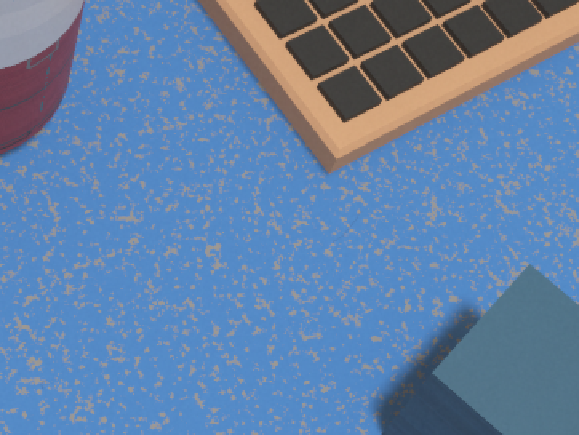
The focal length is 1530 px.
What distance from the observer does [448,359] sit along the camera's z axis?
44.3 cm

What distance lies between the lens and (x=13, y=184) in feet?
1.620

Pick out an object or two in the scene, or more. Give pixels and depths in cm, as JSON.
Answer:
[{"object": "cube", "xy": [522, 407], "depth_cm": 44.1}]

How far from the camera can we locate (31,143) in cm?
50.3

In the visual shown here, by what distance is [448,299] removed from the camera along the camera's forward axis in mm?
512

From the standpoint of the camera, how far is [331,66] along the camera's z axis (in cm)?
52.5

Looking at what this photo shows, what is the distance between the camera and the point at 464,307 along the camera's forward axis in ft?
1.679

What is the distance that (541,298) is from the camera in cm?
46.0

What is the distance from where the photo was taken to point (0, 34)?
430 millimetres
